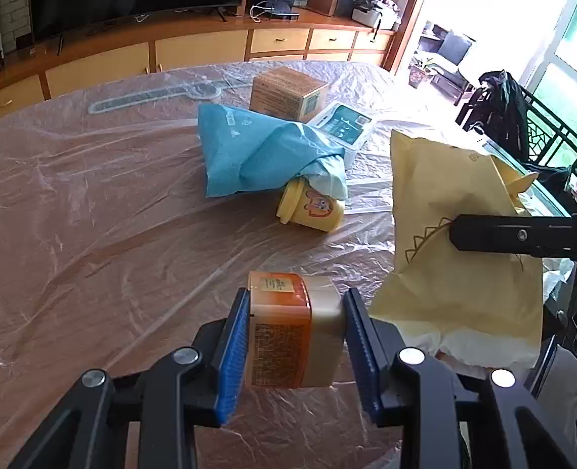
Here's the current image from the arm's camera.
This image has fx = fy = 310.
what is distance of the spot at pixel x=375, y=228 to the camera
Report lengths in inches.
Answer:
9.4 inches
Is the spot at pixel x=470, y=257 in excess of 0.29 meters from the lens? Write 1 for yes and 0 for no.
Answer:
0
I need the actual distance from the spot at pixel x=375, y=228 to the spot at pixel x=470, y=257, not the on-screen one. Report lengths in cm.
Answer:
10.5 centimeters
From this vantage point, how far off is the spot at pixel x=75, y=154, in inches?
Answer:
9.0 inches
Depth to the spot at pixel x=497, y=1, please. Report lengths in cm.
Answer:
173.6 centimeters
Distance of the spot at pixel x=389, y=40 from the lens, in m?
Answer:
2.162 meters
